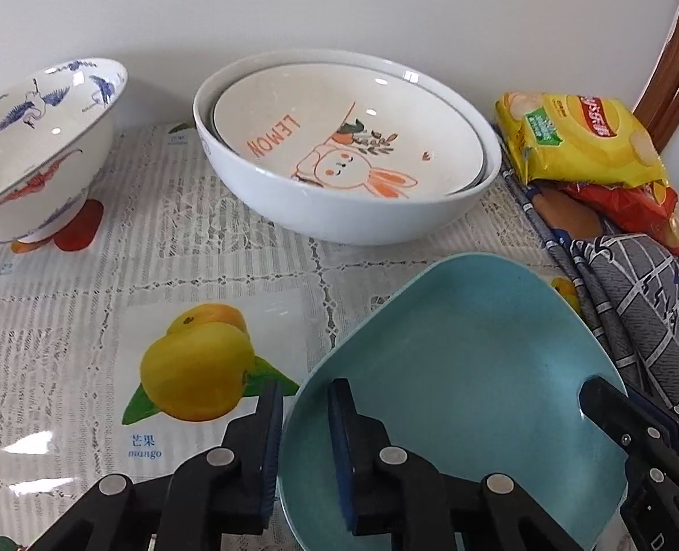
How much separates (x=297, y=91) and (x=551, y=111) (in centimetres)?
23.6

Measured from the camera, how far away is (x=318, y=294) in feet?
0.633

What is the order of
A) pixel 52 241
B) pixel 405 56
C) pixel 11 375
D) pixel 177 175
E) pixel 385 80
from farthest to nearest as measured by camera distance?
pixel 405 56
pixel 385 80
pixel 177 175
pixel 52 241
pixel 11 375

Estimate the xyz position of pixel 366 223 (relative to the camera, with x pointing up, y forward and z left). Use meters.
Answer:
(0.025, 0.169, -0.013)

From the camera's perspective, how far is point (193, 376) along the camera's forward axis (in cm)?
15.1

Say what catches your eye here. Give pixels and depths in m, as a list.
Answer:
- fruit-print tablecloth (41,338): 0.147 m
- blue-and-white bowl (18,149): 0.188 m
- large white bowl (344,212): 0.159 m
- light blue plate (470,360): 0.153 m

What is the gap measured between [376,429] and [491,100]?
397 millimetres

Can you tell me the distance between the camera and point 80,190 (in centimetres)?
16.9

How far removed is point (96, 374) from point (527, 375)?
22.0cm

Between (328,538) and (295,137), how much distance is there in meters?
0.259

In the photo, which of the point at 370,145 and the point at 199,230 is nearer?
the point at 199,230

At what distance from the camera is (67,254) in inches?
7.16

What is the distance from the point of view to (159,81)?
0.250 meters

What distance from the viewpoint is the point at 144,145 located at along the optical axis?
25.2cm

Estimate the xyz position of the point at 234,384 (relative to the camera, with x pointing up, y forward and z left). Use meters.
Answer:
(-0.052, 0.156, 0.049)

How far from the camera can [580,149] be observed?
250 millimetres

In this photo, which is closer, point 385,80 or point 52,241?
point 52,241

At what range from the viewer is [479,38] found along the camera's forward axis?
28.3 cm
